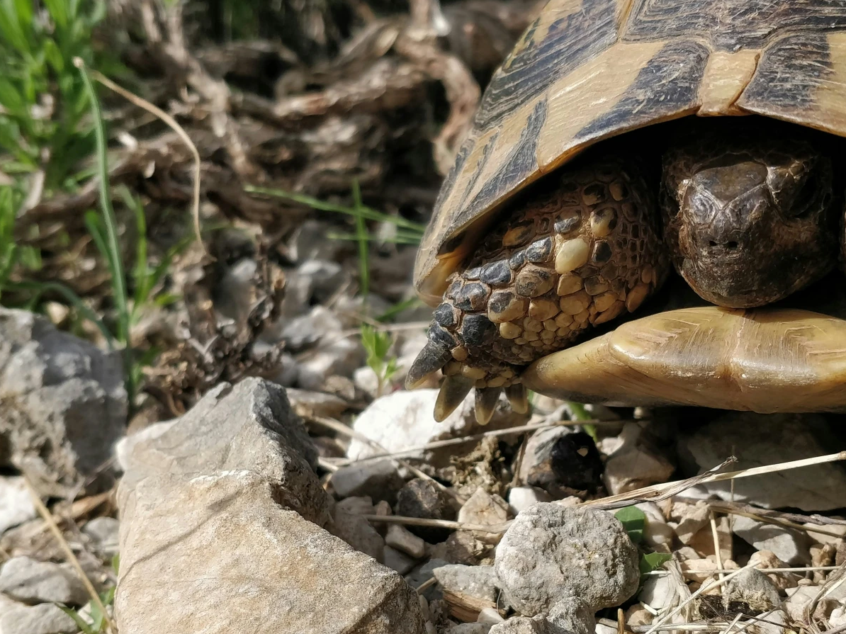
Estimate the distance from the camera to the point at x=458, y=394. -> approx. 0.27 meters
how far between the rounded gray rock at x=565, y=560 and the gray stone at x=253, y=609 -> approx. 0.05 meters
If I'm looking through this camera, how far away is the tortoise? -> approx. 0.24 meters
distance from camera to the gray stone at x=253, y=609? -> approx. 0.22 meters
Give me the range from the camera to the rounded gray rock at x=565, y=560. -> approx. 0.23 meters
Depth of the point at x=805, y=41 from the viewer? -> approx. 0.24 meters
